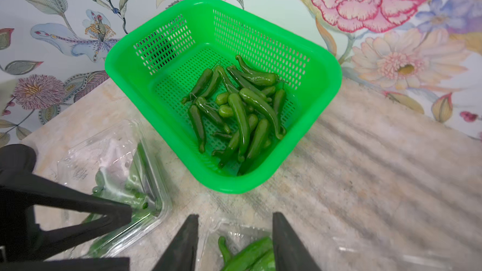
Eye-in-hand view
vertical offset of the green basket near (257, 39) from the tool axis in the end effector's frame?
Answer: up 64 millimeters
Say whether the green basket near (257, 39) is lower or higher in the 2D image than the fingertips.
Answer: higher
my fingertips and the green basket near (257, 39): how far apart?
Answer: 337 millimeters
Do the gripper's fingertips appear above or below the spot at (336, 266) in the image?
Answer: above
